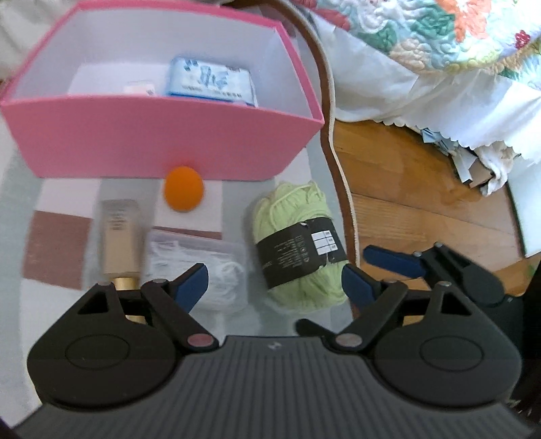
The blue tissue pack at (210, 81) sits 30.1 centimetres from the camera.
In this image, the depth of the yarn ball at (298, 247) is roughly 19.8 centimetres.
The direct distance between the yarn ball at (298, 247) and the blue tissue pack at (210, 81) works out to 24.8 centimetres.
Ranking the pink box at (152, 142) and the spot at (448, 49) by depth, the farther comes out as the spot at (448, 49).
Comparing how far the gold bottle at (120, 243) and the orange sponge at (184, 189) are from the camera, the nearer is the gold bottle.
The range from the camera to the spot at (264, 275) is 22.0 centimetres.
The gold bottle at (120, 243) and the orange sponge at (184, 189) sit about 7.2 centimetres from each other.
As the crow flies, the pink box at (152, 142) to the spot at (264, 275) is 14.9 centimetres.
